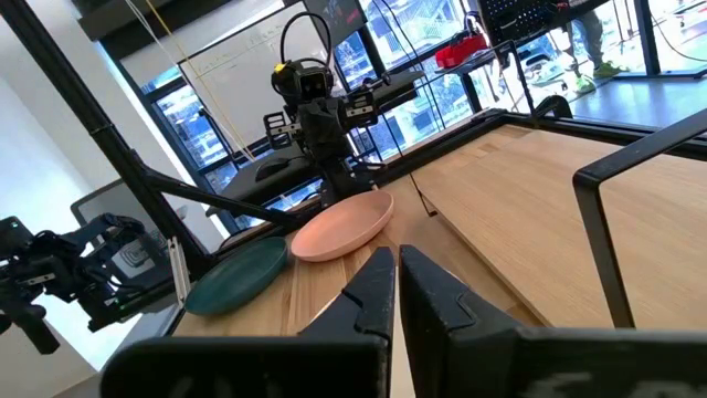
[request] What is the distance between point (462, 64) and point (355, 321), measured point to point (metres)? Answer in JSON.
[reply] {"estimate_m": 2.57}
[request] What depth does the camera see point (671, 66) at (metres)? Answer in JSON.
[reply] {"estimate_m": 2.67}
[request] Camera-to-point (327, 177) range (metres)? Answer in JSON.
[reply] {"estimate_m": 0.75}
